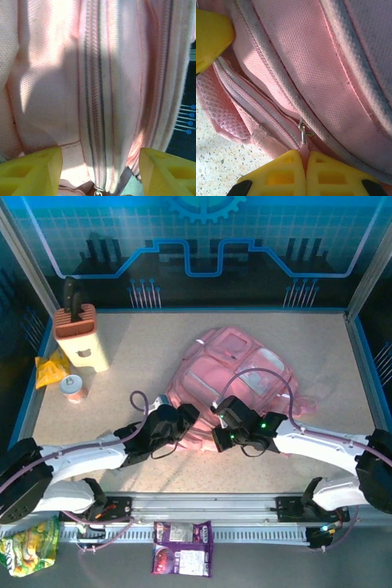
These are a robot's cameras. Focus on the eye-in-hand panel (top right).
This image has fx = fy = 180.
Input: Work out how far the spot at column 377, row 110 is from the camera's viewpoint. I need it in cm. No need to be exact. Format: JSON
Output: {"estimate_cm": 7}
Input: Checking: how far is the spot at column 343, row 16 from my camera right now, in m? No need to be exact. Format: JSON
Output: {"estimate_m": 0.07}
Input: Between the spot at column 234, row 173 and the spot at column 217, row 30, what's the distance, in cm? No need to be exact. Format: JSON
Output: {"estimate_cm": 15}
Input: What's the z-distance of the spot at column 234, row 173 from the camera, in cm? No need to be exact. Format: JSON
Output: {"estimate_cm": 19}
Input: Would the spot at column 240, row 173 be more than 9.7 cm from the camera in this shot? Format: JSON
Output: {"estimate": true}
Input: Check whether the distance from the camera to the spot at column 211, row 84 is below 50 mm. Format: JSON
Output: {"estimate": false}
